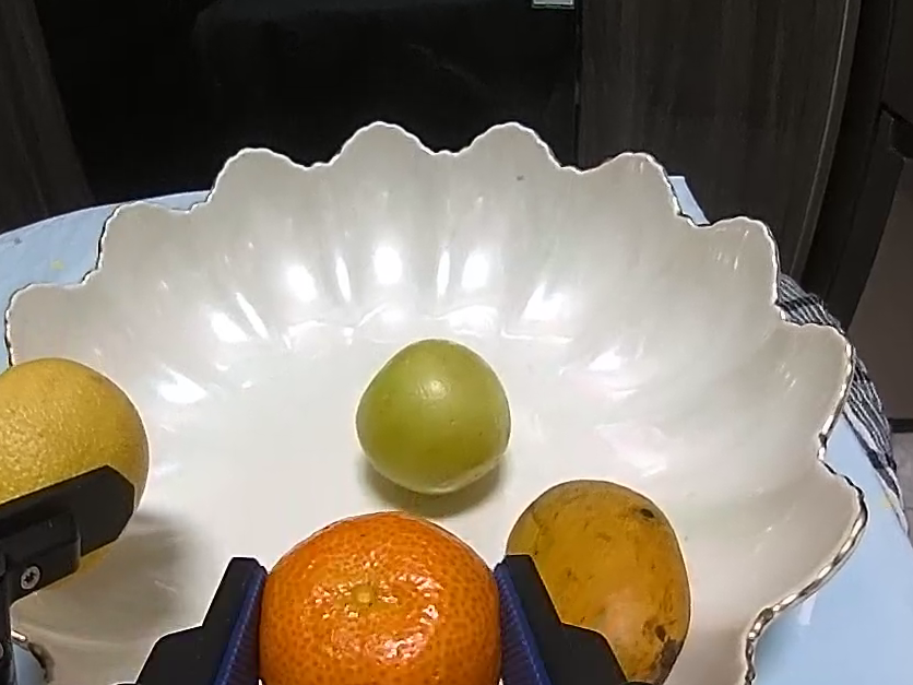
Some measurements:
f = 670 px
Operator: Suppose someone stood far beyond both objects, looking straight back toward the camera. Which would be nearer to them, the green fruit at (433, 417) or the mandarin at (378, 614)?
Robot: the green fruit
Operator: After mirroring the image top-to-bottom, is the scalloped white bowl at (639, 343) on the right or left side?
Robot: right
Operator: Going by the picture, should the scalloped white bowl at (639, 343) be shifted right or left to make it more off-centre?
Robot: right
